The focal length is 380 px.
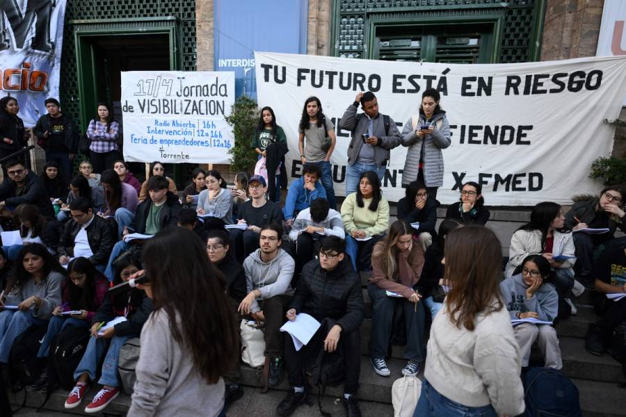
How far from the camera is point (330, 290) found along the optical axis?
3.36 m

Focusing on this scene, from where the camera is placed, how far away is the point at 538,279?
10.7ft

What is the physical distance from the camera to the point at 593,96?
5.56 meters

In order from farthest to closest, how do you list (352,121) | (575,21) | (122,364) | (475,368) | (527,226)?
(575,21) → (352,121) → (527,226) → (122,364) → (475,368)

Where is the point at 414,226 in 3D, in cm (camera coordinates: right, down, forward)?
(116, 20, 430)

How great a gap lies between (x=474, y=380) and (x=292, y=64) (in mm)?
5601

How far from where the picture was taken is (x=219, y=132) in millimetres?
6836

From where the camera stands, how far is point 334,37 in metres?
6.97

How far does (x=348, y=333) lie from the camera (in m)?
3.19

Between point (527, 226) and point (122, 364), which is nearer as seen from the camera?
point (122, 364)

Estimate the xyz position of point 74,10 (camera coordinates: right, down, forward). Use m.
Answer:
(-4.93, -4.11, 7.80)

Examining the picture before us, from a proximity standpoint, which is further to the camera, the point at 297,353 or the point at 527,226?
the point at 527,226

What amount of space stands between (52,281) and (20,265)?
0.34 metres

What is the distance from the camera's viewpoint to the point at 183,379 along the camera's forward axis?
5.07ft

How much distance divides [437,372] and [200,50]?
721 centimetres

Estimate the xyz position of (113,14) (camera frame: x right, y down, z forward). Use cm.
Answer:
(-407, -396, 771)

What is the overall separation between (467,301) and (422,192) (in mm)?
3008

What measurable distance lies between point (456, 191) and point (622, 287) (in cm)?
278

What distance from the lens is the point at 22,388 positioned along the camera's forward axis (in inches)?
135

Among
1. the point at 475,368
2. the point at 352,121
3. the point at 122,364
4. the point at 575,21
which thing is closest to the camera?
the point at 475,368

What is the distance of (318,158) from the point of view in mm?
5645

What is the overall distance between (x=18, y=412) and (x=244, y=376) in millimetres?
1990

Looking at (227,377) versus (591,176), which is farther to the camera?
(591,176)
